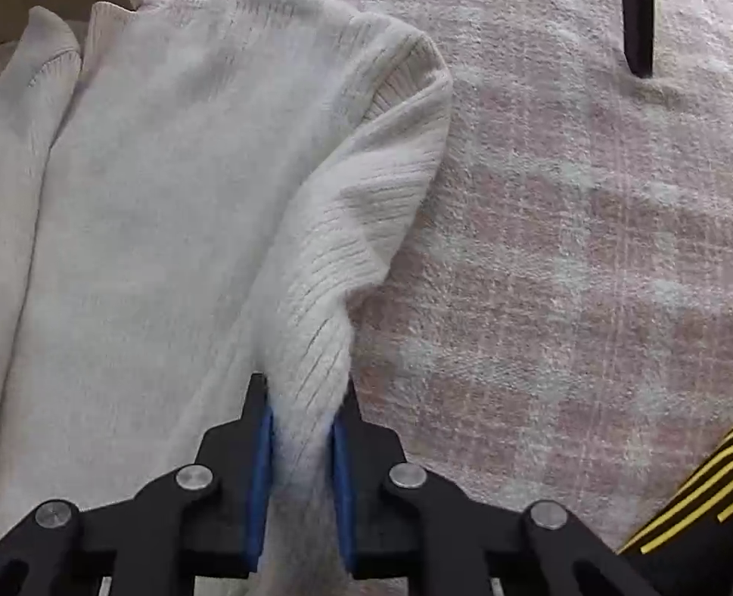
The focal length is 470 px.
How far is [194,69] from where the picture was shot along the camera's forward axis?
0.610ft

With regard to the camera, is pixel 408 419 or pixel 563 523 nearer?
pixel 563 523

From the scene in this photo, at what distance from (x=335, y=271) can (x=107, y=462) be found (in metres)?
0.12

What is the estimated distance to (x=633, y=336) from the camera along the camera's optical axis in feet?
0.46

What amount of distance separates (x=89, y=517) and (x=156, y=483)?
0.01m

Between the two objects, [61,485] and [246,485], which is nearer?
[246,485]

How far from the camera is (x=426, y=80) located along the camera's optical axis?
0.537 ft

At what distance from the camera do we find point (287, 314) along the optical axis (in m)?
0.12

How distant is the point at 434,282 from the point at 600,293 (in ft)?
0.19

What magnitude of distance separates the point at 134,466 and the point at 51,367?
0.06m

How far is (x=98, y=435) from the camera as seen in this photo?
15.7 cm

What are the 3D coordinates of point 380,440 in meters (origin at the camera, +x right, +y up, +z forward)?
(0.004, -0.030, 0.096)

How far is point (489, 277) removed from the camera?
0.15 meters

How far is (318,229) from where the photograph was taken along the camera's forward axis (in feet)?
0.42

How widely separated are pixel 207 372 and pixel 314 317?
2.30 inches

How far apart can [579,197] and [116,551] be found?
0.17 meters

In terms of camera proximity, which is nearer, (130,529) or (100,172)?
(130,529)

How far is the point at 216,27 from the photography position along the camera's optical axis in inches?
7.44

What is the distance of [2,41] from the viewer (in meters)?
0.27

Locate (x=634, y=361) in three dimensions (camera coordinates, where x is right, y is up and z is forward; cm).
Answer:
(9.2, -2.2, 13.8)

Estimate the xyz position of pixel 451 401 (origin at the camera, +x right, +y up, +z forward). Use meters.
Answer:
(0.028, -0.034, 0.147)
